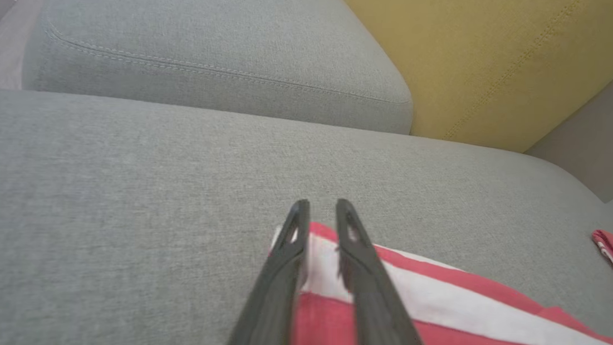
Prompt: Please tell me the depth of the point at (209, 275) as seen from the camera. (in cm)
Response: ~12.7 cm

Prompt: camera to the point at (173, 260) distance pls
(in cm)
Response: ~12.7 cm

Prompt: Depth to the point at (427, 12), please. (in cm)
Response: ~52.4 cm

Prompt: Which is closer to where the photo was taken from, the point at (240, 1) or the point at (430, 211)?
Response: the point at (430, 211)

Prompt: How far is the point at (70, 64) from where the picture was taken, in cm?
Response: ~27.7 cm

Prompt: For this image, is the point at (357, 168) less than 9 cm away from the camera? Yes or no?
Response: no

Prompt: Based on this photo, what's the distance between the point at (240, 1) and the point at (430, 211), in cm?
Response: ~38.4 cm

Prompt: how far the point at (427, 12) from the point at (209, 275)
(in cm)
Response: ~60.7 cm

